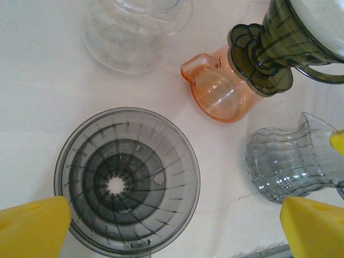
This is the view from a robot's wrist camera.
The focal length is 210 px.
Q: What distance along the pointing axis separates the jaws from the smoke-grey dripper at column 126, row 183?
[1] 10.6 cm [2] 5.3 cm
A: [1]
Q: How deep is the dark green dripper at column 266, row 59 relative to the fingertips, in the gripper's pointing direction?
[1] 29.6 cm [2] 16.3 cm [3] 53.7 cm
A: [2]
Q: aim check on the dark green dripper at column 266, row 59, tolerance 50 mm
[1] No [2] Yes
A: [1]
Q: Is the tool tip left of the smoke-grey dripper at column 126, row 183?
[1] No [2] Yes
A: [1]
